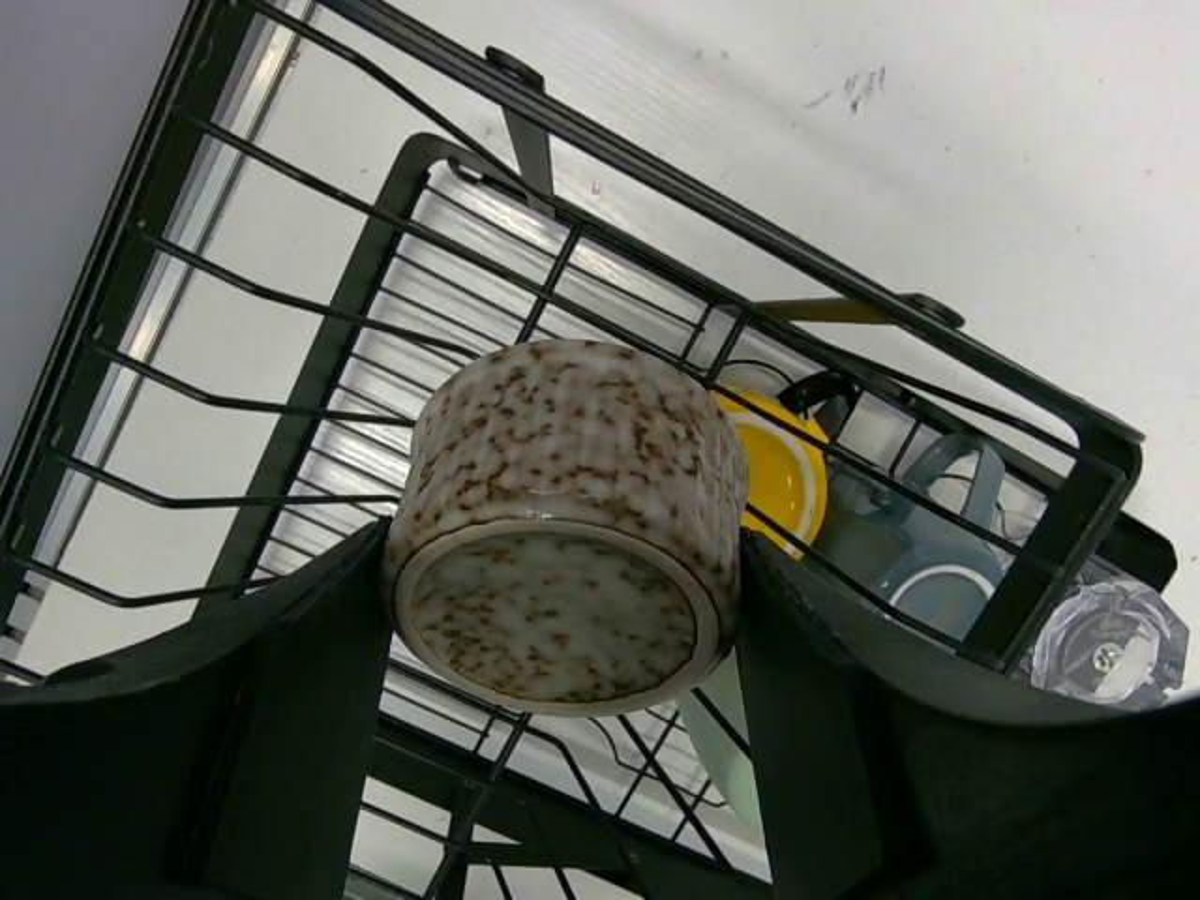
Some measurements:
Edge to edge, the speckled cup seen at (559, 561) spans 57 millimetres.
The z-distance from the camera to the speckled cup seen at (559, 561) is 118 millimetres.
